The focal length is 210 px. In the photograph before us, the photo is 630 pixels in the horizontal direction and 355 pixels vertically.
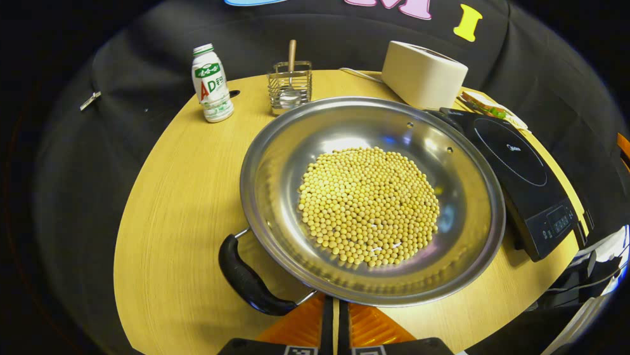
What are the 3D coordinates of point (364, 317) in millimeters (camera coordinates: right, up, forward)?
(27, -91, 88)

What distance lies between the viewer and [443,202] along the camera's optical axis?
213 millimetres

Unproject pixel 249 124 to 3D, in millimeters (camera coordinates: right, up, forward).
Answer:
(-128, 119, 370)

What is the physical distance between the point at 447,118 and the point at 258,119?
35.9cm

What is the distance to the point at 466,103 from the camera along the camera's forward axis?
44.7 cm

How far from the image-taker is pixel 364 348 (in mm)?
52

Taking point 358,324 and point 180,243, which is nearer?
point 358,324

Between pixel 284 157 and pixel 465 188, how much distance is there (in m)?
0.221

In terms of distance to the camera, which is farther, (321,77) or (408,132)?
(321,77)

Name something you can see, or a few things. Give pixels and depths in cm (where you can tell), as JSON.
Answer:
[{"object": "wooden table", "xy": [177, 223], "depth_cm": 22.0}, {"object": "spoon", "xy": [288, 92], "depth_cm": 34.6}, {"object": "wide steel pot", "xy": [276, 159], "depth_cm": 21.2}, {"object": "small bottle", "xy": [210, 84], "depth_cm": 31.0}, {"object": "black induction cooktop", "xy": [520, 159]}]

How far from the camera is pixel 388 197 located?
225 mm

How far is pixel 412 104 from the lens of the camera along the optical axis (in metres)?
0.403

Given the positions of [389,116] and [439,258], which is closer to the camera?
[439,258]

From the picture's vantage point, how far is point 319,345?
0.206 ft

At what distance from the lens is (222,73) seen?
0.324m

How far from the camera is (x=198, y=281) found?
171mm

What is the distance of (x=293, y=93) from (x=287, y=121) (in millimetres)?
167

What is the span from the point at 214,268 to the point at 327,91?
476mm
